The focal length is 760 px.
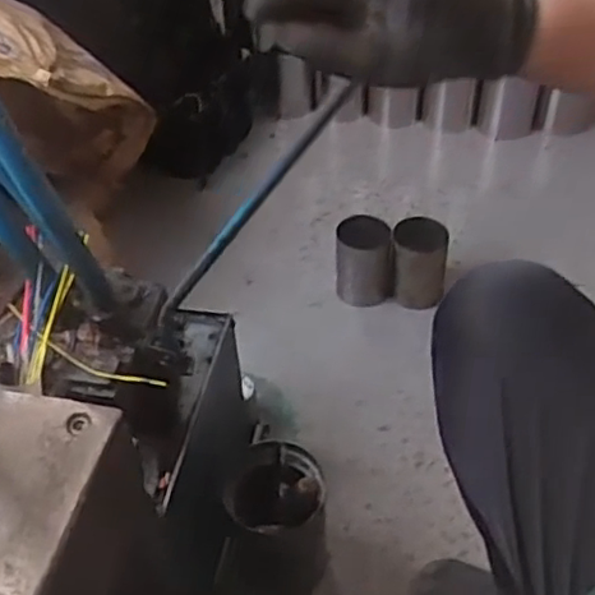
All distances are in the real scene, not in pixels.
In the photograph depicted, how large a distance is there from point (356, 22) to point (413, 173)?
46.91 inches

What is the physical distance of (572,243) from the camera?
1.392 metres

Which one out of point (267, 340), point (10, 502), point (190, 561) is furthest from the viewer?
point (267, 340)

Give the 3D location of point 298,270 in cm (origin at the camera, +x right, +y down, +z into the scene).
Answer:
(0.1, -4.9, 134.5)

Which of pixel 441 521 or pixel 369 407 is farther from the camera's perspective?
pixel 369 407

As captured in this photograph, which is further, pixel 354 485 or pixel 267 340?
pixel 267 340

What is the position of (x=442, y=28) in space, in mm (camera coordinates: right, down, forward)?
(80, -148, 418)

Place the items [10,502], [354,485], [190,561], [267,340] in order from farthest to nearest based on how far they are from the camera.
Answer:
1. [267,340]
2. [354,485]
3. [190,561]
4. [10,502]

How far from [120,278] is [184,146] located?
0.692m

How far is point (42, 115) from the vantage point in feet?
3.597

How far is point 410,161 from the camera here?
158.1cm

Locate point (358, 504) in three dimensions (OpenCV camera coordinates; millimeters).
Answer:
(80, 275, 1028)

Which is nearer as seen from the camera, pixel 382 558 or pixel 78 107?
pixel 382 558

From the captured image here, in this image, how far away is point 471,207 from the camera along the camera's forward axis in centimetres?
142.8

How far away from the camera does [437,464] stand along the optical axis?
106.9 centimetres

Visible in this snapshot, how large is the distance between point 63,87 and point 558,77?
77.5cm

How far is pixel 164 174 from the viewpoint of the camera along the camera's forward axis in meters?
1.541

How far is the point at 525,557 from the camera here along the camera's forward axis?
578mm

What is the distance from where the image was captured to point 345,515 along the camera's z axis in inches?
40.03

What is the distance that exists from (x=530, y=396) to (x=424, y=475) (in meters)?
0.490

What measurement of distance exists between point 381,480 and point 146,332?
0.427 metres

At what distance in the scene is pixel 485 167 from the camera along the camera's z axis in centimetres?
160.8

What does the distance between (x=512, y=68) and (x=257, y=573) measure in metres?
0.713
